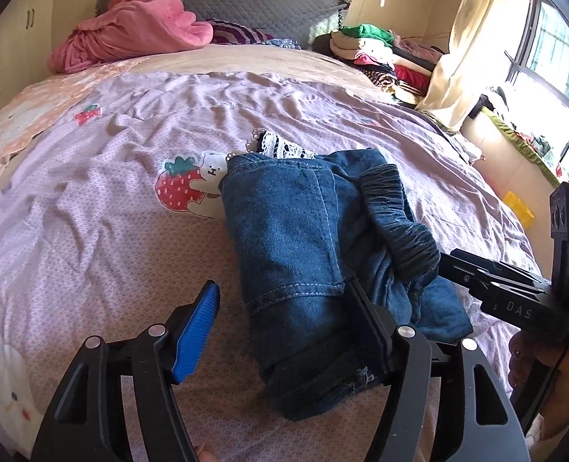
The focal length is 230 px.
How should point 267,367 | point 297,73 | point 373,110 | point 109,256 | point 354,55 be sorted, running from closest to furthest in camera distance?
point 267,367, point 109,256, point 373,110, point 297,73, point 354,55

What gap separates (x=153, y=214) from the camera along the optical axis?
6.79 inches

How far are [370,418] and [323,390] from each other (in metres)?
0.07

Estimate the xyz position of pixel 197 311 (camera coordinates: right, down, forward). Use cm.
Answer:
(-3.5, 3.2, 8.5)

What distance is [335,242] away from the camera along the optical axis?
0.13 metres

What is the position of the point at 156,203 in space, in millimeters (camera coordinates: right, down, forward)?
(-111, -24, 180)

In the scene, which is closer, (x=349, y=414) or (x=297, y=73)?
(x=349, y=414)

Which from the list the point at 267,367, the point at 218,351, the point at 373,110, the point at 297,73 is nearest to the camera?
the point at 267,367

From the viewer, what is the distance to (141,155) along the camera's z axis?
20.5 centimetres

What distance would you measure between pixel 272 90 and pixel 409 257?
1.427 feet

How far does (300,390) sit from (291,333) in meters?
0.03

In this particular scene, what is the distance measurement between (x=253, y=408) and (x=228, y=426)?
1.8 centimetres

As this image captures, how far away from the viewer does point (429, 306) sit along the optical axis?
144 mm

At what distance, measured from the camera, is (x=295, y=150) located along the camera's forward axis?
19.8 centimetres

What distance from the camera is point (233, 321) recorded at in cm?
13.2

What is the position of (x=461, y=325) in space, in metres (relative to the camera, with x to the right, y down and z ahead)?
(0.139, 0.075, 0.134)

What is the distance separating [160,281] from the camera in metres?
0.14

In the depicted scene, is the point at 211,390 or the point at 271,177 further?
the point at 271,177

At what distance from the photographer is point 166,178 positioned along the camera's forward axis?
0.20 meters

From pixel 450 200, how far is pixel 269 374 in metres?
0.37

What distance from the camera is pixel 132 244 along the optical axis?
0.15 metres

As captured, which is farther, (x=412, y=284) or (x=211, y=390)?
(x=412, y=284)

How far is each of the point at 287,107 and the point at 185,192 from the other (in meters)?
0.26
